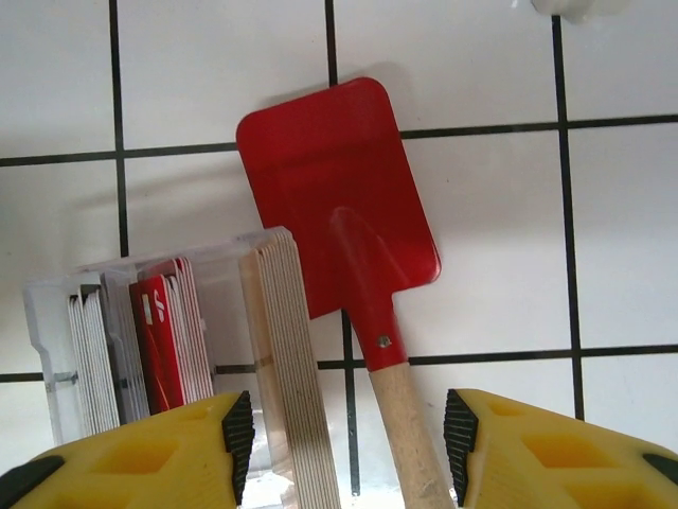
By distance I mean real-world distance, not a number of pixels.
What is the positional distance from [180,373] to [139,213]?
9.5 centimetres

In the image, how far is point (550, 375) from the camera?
0.599 ft

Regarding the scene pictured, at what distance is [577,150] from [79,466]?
204 mm

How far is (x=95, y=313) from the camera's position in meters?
0.133

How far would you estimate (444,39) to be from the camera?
0.185 m

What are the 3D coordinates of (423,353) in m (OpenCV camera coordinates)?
(0.037, 0.042, 0.185)

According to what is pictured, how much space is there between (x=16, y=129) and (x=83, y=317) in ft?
0.393

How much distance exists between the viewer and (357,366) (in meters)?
0.186

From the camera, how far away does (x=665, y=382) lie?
0.181 meters

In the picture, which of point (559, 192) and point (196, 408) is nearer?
point (196, 408)

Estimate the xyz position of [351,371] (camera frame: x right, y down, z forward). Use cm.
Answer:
(0.6, 5.0, 18.6)

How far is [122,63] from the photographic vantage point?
19.1 centimetres

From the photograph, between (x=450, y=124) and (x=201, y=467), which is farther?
(x=450, y=124)

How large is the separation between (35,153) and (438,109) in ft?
0.609

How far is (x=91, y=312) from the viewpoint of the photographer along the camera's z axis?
0.133 meters

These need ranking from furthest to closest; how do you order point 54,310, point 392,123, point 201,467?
point 54,310
point 392,123
point 201,467

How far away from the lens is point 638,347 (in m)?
0.181

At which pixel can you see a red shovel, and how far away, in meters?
(339, 180), 0.175 meters
